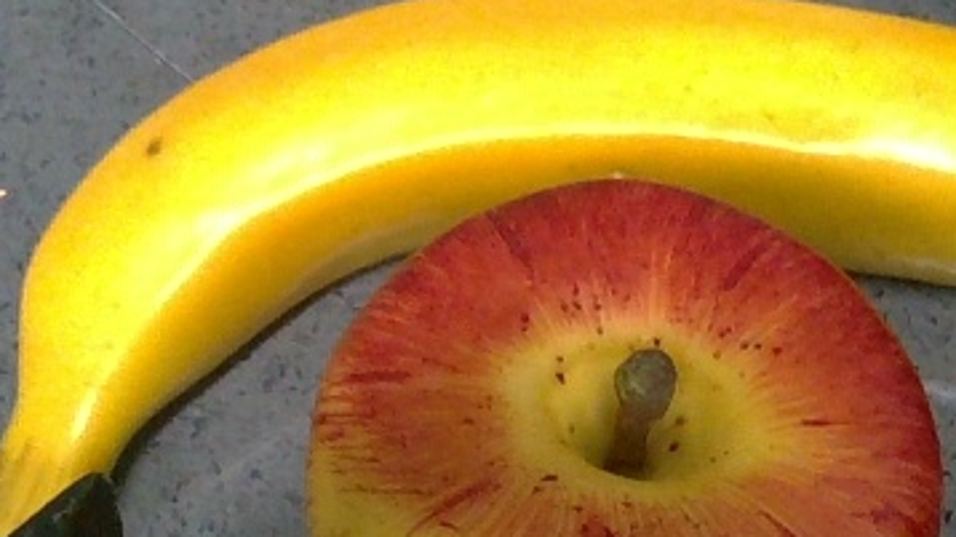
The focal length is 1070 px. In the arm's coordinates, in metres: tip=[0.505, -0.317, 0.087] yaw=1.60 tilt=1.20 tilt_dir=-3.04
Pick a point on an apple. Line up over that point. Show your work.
Apple: at (623, 466)
Going straight down, the gripper lands at: (542, 486)
Error right in the picture ~ 0.008 m
Error up in the picture ~ 0.006 m
Picture right, in the arm's axes = (cos(yaw), sin(yaw)) = (cos(1.60), sin(1.60)) = (-0.029, 1.000)
Picture up, in the arm's axes = (-sin(yaw), cos(yaw)) = (-1.000, -0.029)
Move = error right * picture right + error up * picture up = 0.008 * (-0.029, 1.000) + 0.006 * (-1.000, -0.029) = (-0.006, 0.008) m
Target = tip + move = (0.505, -0.317) + (-0.006, 0.008) = (0.499, -0.309) m
Distance to move = sqrt((-0.006)**2 + 0.008**2) = 0.010 m
Already lined up (within 0.02 m)? 0.010 < 0.02, so yes
